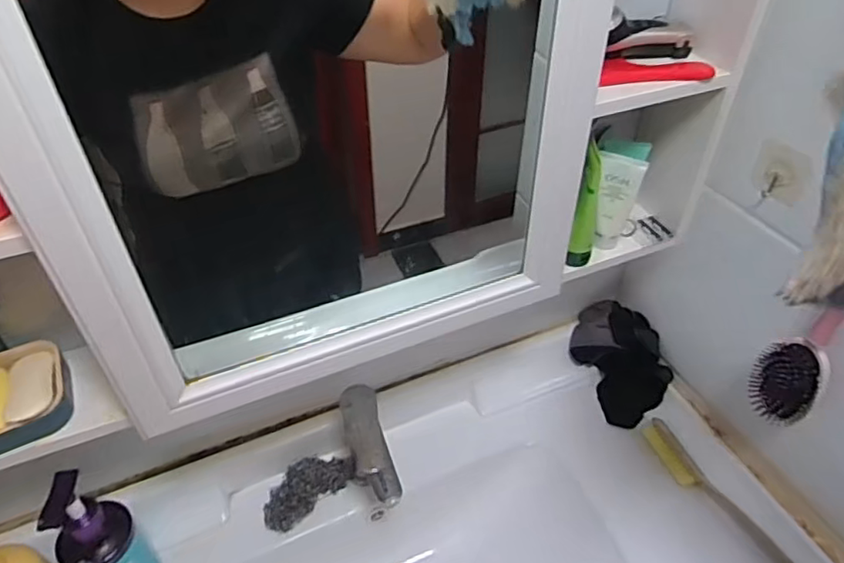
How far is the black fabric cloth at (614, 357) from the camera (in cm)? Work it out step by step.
Endpoints: (591, 304), (652, 410)
Real size ≈ 18.4 cm
Size in pixels = √((652 − 591)² + (410 − 304)²) = 122 px
Focal length ≈ 600 px
Distance = focal length × real size ÷ size in pixels = 600 × 18.4 ÷ 122 = 90.5 cm
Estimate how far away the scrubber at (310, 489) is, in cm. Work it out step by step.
Endpoints: (265, 525), (352, 458)
Real size ≈ 13.9 cm
Size in pixels = √((352 − 265)² + (525 − 458)²) = 110 px
Distance = focal length × real size ÷ size in pixels = 600 × 13.9 ÷ 110 = 75.8 cm
